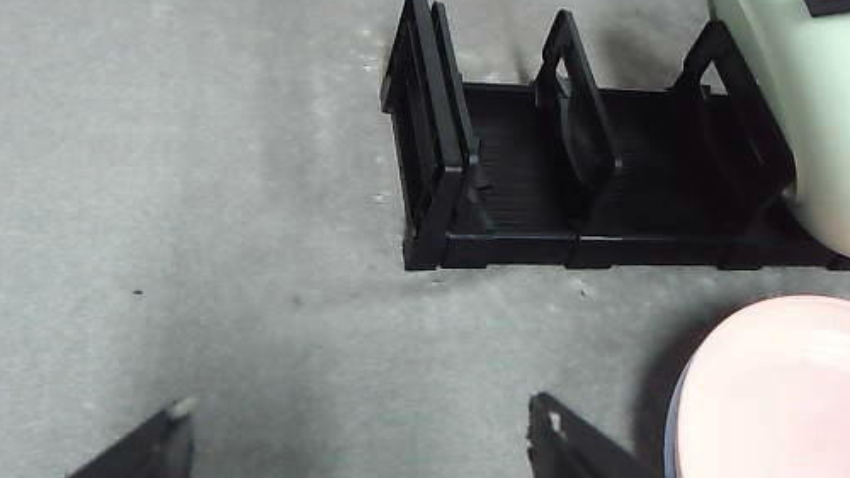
wrist cam says up or down from the tool axis for the pink plate located at (810, 422)?

Down

Looking at the image, how far left or right of the fingertips is the pink plate located at (810, 422)? No need to be exact.

Right 21 cm

